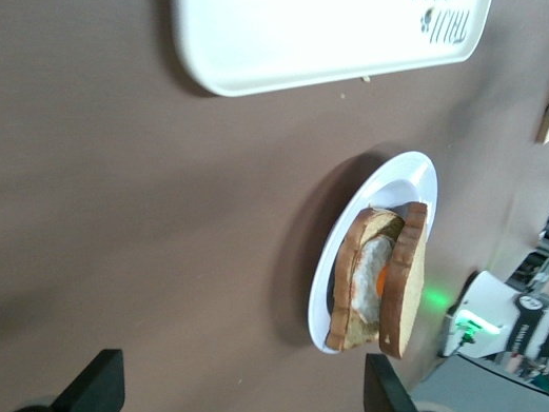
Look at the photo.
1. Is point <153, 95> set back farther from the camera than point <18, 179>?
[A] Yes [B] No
A
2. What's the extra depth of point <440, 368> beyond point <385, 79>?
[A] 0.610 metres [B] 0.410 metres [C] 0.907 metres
A
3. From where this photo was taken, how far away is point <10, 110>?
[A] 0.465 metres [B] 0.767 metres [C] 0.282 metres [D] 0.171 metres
D
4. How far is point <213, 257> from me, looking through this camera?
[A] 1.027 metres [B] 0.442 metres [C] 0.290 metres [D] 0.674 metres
C
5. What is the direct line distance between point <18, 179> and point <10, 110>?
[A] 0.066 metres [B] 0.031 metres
B
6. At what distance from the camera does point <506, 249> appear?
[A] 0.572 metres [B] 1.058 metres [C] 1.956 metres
B
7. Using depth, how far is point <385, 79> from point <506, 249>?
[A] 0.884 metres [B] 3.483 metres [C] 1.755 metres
A
